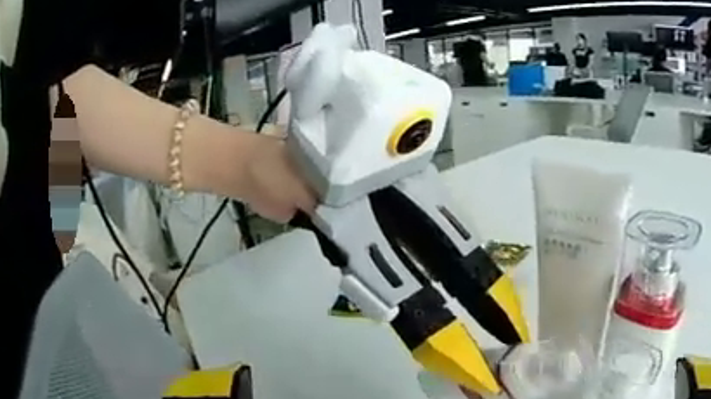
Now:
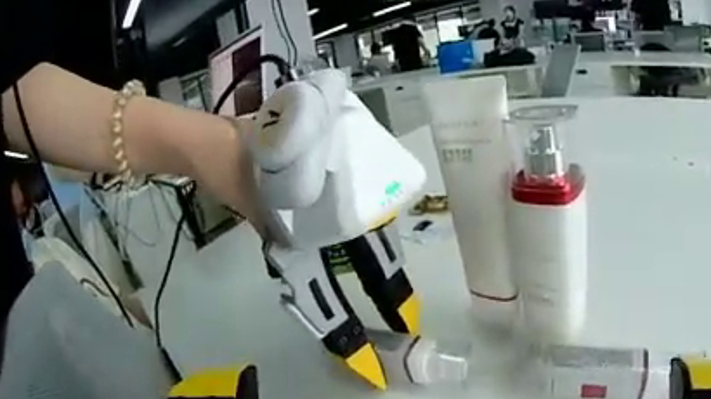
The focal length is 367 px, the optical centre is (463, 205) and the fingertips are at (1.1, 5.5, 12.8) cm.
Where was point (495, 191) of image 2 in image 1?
[596, 296]
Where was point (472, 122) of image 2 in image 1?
[586, 217]
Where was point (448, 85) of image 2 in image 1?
[558, 161]
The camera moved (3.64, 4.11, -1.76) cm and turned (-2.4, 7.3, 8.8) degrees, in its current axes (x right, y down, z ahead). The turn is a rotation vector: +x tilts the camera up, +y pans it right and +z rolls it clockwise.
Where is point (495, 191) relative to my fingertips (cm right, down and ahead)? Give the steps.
In image 1: (596, 296)
Lens distortion: small
With the camera's turn undone = (596, 296) rotated by (2.4, -7.3, -8.8) degrees = (555, 260)
Disparity in y = 260 − 191 = 69 px
Pixels from centre = 260 − 205 = 55 px
Depth = (focal length × move down − pixels from centre × move ahead) / disparity = (367 × 4.11 − 55 × (-1.76)) / 69 = (1508.37 − (-96.8)) / 69 = 1605.17 / 69 = 23.3 cm
Right of the camera = (x − centre x) × depth / focal length = (495 − 463) × 23.3 / 367 = 2.0 cm
Down from the camera = (y − centre y) × depth / focal length = (191 − 205) × 23.3 / 367 = -0.9 cm
Offset = (right, down, depth) − fingertips = (2.0, -0.9, 23.3) − (1.1, 5.5, 12.8) = (0.9, -6.4, 10.5) cm
Between the fingers? no
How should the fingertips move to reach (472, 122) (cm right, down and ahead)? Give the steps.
In image 1: (586, 217)
Lens distortion: small
With the camera's turn undone = (586, 217) rotated by (2.4, -7.3, -8.8) degrees = (535, 187)
Disparity in y = 187 − 122 = 65 px
Pixels from centre = 187 − 205 = -18 px
Depth = (focal length × move down − pixels from centre × move ahead) / disparity = (367 × 4.11 − (-18) × (-1.76)) / 65 = (1508.37 − 31.68) / 65 = 1476.69 / 65 = 22.7 cm
Right of the camera = (x − centre x) × depth / focal length = (472 − 463) × 22.7 / 367 = 0.6 cm
Down from the camera = (y − centre y) × depth / focal length = (122 − 205) × 22.7 / 367 = -5.1 cm
Offset = (right, down, depth) − fingertips = (0.6, -5.1, 22.7) − (1.1, 5.5, 12.8) = (-0.5, -10.6, 9.9) cm
Between the fingers? no
